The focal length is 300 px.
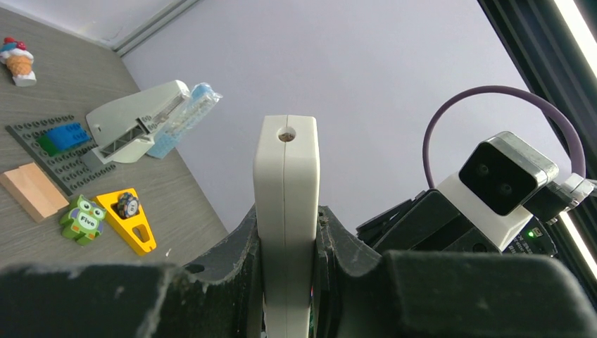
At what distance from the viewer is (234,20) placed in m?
0.874

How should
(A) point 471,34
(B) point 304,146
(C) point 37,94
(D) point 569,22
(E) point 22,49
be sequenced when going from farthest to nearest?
1. (D) point 569,22
2. (A) point 471,34
3. (C) point 37,94
4. (E) point 22,49
5. (B) point 304,146

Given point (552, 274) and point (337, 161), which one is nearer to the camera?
point (552, 274)

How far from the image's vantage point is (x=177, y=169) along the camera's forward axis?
2.694ft

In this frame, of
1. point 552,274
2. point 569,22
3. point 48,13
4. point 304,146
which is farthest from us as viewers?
point 569,22

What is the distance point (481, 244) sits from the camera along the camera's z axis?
187 millimetres

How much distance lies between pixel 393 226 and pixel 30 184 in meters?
0.477

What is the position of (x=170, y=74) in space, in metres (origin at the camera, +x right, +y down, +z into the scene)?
(-0.381, -0.282, 0.901)

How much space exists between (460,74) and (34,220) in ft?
3.172

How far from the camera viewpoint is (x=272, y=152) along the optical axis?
0.092 meters

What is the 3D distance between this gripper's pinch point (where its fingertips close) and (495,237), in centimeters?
14.4

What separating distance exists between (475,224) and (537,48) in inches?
94.11

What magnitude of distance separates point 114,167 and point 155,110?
0.449 feet

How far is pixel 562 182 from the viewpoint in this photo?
0.187 metres

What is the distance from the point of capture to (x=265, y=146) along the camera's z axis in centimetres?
9.4

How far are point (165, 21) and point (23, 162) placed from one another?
61.0 centimetres

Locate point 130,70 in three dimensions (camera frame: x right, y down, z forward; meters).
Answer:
(-0.509, -0.302, 0.914)

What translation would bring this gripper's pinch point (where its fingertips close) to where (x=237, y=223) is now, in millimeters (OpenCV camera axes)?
(-180, 143, 764)

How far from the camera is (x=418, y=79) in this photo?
84.4cm

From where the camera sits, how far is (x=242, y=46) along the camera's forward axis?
877 millimetres

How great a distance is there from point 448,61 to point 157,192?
828 millimetres

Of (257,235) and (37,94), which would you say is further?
(37,94)

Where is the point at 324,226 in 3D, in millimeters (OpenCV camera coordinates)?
(9, 20, 109)

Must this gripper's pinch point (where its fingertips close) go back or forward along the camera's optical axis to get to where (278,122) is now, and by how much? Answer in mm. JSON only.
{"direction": "back", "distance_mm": 44}

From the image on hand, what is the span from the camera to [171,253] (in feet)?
2.023

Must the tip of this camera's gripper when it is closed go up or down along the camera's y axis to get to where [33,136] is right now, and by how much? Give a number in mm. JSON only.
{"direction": "up", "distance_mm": 70}

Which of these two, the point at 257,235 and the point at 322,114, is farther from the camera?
the point at 322,114
